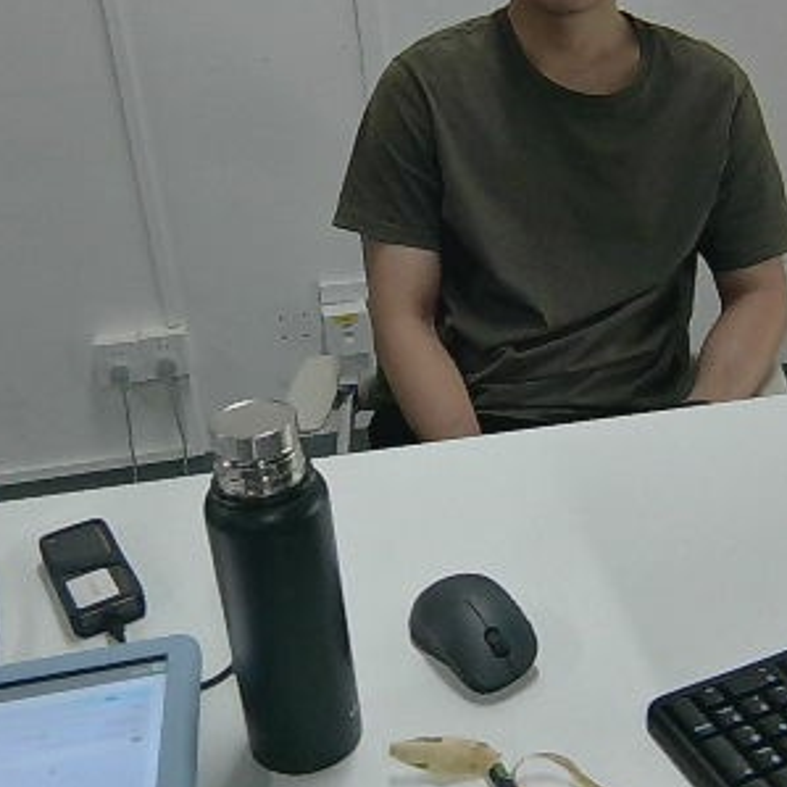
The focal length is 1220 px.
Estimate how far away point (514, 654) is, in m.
0.784
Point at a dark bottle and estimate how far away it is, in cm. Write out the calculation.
Location: (269, 506)
Edge pixels: (222, 594), (337, 578)
Apparent size = √((337 - 222)² + (594 - 578)²) = 116 px
Actual size ≈ 6.5 cm
Depth = focal length · actual size / apparent size = 1220 · 6.5 / 116 = 68.4 cm
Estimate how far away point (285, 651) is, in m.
0.694
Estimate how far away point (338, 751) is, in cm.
73.3
